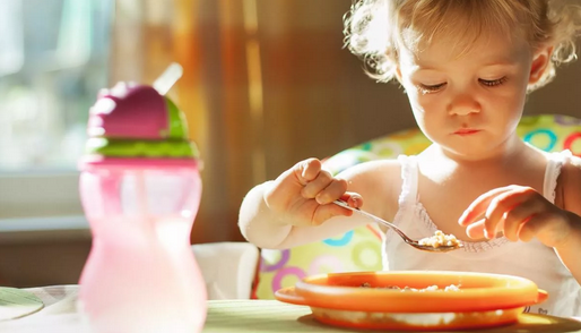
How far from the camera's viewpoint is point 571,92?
92.1 inches

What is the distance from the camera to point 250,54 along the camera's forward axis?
206 centimetres

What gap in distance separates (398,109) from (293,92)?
0.31 metres

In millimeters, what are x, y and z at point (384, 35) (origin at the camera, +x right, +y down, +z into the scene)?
(143, -197, 1333)

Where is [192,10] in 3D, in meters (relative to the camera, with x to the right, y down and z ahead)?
(-0.22, -0.35, 2.03)

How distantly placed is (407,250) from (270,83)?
0.90m

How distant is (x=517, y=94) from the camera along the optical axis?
1137 millimetres

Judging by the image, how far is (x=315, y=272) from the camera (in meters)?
1.41

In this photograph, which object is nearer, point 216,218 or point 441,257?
point 441,257

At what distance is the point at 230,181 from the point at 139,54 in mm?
351

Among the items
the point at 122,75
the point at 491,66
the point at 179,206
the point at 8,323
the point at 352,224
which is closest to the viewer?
the point at 179,206

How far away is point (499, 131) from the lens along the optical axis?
1.15m

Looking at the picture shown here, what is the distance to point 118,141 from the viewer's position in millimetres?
587

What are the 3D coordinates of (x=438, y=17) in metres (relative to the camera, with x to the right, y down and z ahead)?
(0.19, -0.19, 1.13)

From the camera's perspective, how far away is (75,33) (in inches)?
94.2

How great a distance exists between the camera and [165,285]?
1.96ft

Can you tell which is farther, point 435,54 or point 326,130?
point 326,130

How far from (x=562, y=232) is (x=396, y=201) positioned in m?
0.49

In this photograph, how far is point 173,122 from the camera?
0.60 meters

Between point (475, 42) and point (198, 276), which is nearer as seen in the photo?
point (198, 276)

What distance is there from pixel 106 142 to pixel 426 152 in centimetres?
82

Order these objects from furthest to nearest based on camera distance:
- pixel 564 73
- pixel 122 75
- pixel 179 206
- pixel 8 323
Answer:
pixel 564 73
pixel 122 75
pixel 8 323
pixel 179 206

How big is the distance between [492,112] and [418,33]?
14cm
